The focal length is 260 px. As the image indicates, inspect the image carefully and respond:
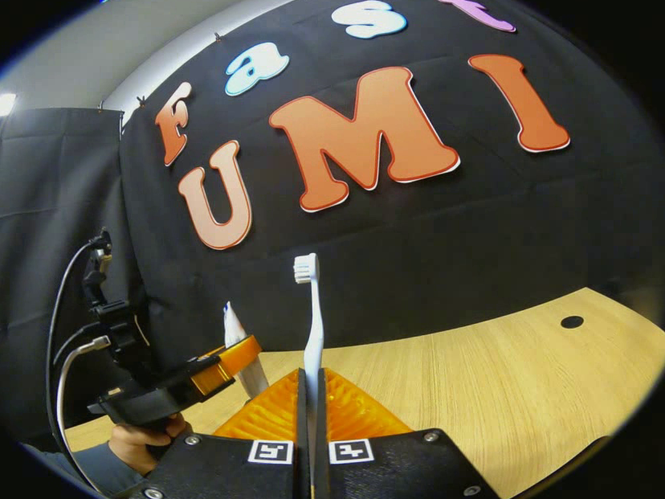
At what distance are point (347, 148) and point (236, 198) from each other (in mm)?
355

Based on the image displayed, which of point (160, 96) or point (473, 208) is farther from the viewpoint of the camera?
point (160, 96)

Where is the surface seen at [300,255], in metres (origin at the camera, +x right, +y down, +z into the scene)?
(-0.080, 0.016, 0.648)

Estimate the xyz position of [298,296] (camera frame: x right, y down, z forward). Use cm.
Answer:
(-9.1, 14.3, 68.1)

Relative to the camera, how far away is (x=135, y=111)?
32.85 inches

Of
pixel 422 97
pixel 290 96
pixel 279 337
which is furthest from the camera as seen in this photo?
pixel 279 337

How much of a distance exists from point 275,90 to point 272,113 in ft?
0.29

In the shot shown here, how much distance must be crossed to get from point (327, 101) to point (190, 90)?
608 mm

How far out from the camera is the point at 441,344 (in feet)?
1.66

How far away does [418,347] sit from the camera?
53.1 cm

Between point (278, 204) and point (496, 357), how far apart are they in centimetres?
62.8

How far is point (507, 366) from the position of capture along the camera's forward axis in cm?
32.3

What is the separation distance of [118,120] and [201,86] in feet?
2.27

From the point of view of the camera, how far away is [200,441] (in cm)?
5.3

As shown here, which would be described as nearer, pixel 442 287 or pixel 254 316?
pixel 442 287

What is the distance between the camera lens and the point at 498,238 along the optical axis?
1.504 feet

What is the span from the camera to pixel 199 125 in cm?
69.0

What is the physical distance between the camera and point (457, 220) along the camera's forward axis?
0.49 m

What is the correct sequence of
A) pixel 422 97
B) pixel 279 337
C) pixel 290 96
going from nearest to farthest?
1. pixel 422 97
2. pixel 290 96
3. pixel 279 337

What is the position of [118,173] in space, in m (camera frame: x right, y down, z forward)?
(-0.976, -0.421, 0.835)

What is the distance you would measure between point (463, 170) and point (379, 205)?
0.20 metres

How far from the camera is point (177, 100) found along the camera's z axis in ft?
2.34

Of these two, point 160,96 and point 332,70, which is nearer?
point 332,70
